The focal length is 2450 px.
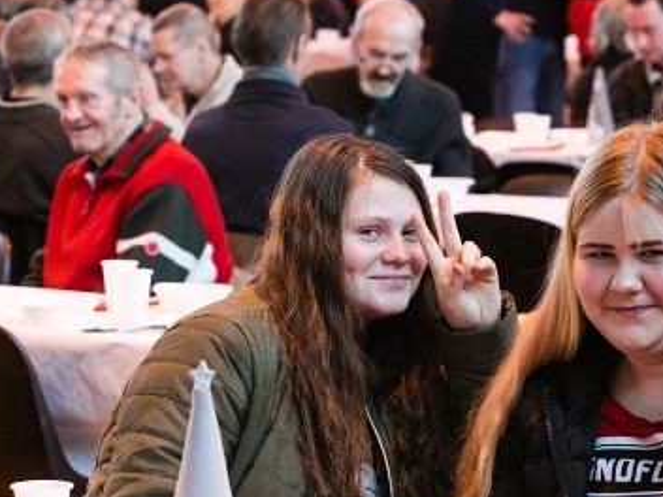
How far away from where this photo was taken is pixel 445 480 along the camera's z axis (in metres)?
3.44

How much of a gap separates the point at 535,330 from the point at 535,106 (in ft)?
30.4

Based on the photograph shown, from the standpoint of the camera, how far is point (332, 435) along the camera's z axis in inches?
132

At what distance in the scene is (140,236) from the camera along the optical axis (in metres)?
5.65

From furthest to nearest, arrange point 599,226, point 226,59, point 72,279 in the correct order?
1. point 226,59
2. point 72,279
3. point 599,226

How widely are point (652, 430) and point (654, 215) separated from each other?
0.29 m

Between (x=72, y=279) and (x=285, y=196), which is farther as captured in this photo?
(x=72, y=279)

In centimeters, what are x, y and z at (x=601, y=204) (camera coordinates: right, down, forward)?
(35, -6, 319)

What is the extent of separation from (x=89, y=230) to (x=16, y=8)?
18.1 ft

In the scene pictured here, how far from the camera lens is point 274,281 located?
343cm

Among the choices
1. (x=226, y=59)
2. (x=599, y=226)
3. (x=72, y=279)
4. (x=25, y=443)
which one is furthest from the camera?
(x=226, y=59)

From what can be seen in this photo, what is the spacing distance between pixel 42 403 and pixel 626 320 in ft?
6.36

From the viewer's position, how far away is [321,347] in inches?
133

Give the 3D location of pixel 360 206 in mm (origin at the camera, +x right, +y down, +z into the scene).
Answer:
(41, -59, 3412)

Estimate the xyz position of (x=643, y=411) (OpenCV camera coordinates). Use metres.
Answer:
(0.41, 0.22, 3.26)

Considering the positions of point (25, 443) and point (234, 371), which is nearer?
point (234, 371)

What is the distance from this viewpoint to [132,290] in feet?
16.8

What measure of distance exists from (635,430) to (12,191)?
13.1 feet

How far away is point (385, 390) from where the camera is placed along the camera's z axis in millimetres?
3467

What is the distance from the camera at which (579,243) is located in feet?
10.6

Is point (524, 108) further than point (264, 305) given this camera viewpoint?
Yes

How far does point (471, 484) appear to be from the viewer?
10.8 ft

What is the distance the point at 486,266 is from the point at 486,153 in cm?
611
